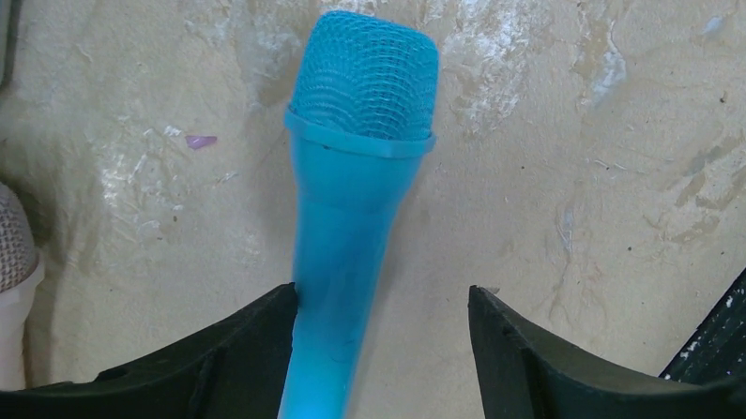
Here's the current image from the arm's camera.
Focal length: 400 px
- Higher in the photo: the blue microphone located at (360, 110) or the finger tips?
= the blue microphone located at (360, 110)
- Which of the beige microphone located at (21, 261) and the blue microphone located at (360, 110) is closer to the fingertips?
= blue microphone
